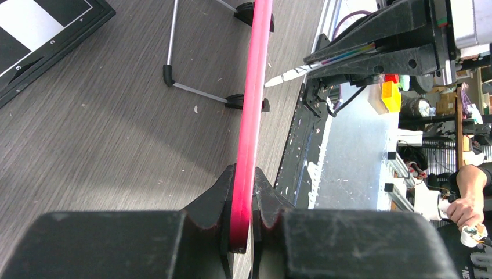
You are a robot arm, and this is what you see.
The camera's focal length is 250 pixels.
Suppose you drive the end effector forward by 70 millimeters. Would you still come up short of the marker seen at (303, 70)? Write 1 for yes and 0 for no.
Answer:
1
How far laterally do the gripper fingers have to travel to be aligned with the marker seen at (303, 70)?
Answer:
Right 65 millimeters
